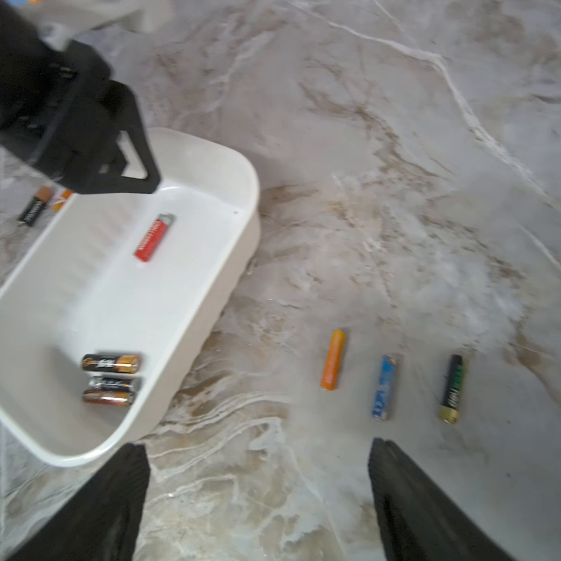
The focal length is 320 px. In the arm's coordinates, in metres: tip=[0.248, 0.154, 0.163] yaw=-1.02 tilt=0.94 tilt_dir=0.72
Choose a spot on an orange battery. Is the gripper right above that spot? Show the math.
Orange battery: at (330, 370)
Spot straight below the gripper: (306, 450)
Offset right in the picture ≈ 0.021 m
Offset up in the picture ≈ 0.050 m
Picture right, in the arm's axes = (cos(yaw), sin(yaw)) = (cos(-1.02), sin(-1.02)) = (0.523, -0.852)
Picture up, in the arm's axes = (-sin(yaw), cos(yaw)) = (0.852, 0.523)
Move = offset right × picture right + offset up × picture up = 0.021 × (0.523, -0.852) + 0.050 × (0.852, 0.523) = (0.054, 0.008) m
Target = tip + move = (0.248, 0.154) + (0.054, 0.008) = (0.302, 0.162) m
Length of the move = √(0.054² + 0.008²) = 0.055 m
Lined up (within 0.02 m)? 0.055 ≥ 0.02, so no
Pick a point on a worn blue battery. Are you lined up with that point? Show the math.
Worn blue battery: at (389, 365)
Spot straight below the gripper: (306, 450)
Offset right in the picture ≈ 0.064 m
Offset up in the picture ≈ 0.052 m
Picture right, in the arm's axes = (cos(yaw), sin(yaw)) = (cos(-1.02), sin(-1.02)) = (0.523, -0.852)
Picture up, in the arm's axes = (-sin(yaw), cos(yaw)) = (0.852, 0.523)
Move = offset right × picture right + offset up × picture up = 0.064 × (0.523, -0.852) + 0.052 × (0.852, 0.523) = (0.078, -0.027) m
Target = tip + move = (0.248, 0.154) + (0.078, -0.027) = (0.326, 0.127) m
Length of the move = √(0.078² + (-0.027)²) = 0.083 m
Lined up (within 0.02 m)? 0.083 ≥ 0.02, so no
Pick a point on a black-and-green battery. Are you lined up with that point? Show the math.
Black-and-green battery: at (458, 367)
Spot straight below the gripper: (306, 450)
Offset right in the picture ≈ 0.108 m
Offset up in the picture ≈ 0.050 m
Picture right, in the arm's axes = (cos(yaw), sin(yaw)) = (cos(-1.02), sin(-1.02)) = (0.523, -0.852)
Picture up, in the arm's axes = (-sin(yaw), cos(yaw)) = (0.852, 0.523)
Move = offset right × picture right + offset up × picture up = 0.108 × (0.523, -0.852) + 0.050 × (0.852, 0.523) = (0.099, -0.066) m
Target = tip + move = (0.248, 0.154) + (0.099, -0.066) = (0.347, 0.088) m
Length of the move = √(0.099² + (-0.066)²) = 0.119 m
Lined up (within 0.02 m)? 0.119 ≥ 0.02, so no
